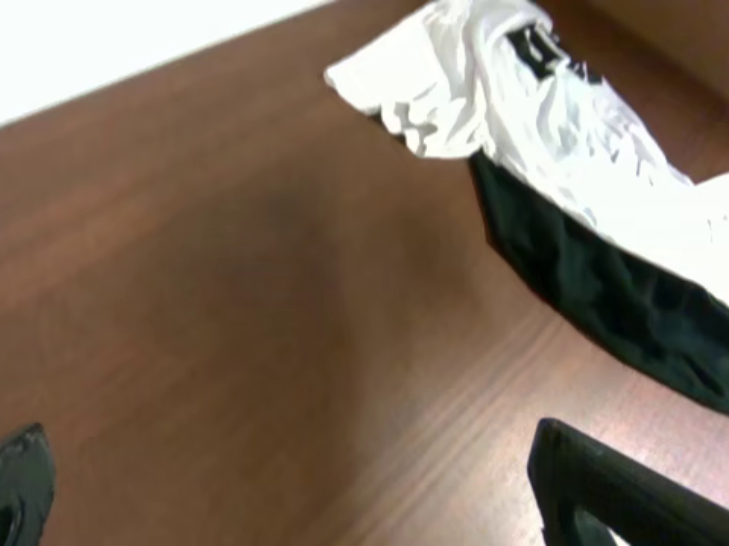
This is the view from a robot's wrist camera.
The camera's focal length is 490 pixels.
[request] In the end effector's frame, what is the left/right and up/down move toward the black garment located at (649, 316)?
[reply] Right by 11.8 inches, down by 5.6 inches.
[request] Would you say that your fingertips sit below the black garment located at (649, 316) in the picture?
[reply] Yes.
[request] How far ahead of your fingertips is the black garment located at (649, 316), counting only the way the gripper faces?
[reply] 11.3 inches.
